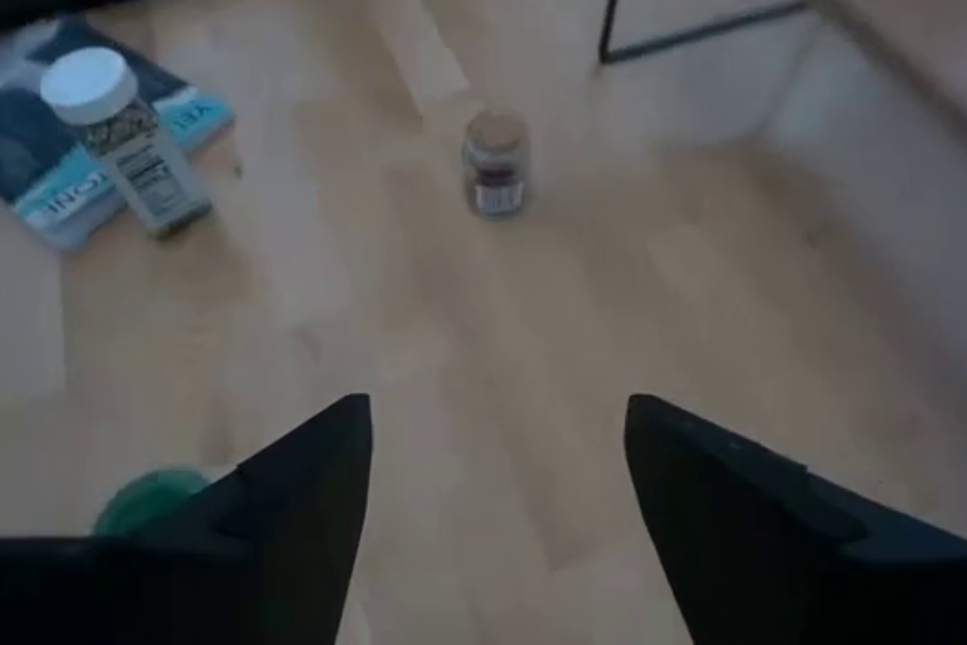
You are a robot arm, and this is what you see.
| the small jar @ [89, 81] depth from viewpoint | 30.3 centimeters |
| the small jar @ [89, 81] grasp width | 4.0 centimeters |
